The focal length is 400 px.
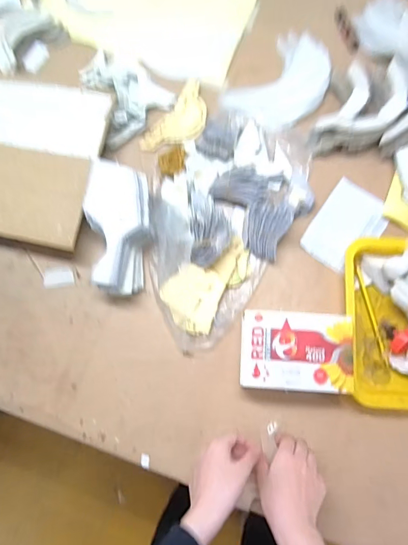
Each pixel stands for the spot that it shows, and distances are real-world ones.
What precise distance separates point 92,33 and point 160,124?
242 mm

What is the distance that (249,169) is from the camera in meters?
0.619

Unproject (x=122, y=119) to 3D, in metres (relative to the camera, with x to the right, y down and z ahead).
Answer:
(-0.142, -0.266, 0.696)

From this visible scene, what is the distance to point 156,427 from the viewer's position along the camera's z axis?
61.2 centimetres

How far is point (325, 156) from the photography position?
2.299ft

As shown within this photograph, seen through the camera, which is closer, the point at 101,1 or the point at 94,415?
the point at 94,415

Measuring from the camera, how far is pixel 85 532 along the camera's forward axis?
3.989 feet

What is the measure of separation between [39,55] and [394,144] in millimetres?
667

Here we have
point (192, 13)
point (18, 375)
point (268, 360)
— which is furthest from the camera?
point (192, 13)

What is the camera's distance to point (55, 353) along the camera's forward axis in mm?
637

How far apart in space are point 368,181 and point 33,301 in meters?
0.606

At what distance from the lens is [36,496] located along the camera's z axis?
124.2 cm

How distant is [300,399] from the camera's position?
61.5cm

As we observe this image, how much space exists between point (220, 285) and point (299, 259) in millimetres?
140

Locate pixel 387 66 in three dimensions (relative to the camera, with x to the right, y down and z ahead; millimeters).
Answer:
(316, -352, 685)

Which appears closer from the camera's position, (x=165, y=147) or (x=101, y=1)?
(x=165, y=147)

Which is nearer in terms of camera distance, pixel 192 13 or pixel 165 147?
pixel 165 147

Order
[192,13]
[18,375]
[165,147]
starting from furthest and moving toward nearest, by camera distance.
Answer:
1. [192,13]
2. [165,147]
3. [18,375]

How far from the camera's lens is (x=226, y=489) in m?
0.458

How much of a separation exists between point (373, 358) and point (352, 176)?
31.4 cm

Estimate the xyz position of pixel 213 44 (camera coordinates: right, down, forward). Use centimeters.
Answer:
(1.9, -43.4, 76.1)

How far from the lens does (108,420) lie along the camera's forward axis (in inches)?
24.24

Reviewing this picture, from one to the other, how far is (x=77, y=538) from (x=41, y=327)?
926 millimetres
